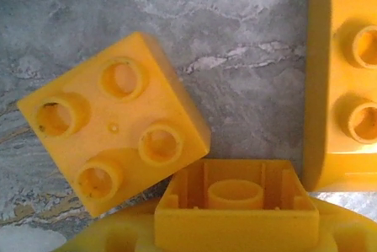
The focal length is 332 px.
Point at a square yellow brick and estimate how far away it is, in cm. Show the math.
Location: (115, 122)
Edge pixels: (81, 63), (153, 185)
Size in the image = √((153 − 81)² + (185 − 63)²) = 142 px
Real size ≈ 3.1 cm
Depth = focal length × real size / size in the image = 332 × 3.1 / 142 = 7.2 cm
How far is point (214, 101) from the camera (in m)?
0.092
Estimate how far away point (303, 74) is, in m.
0.092
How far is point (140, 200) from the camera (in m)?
0.095
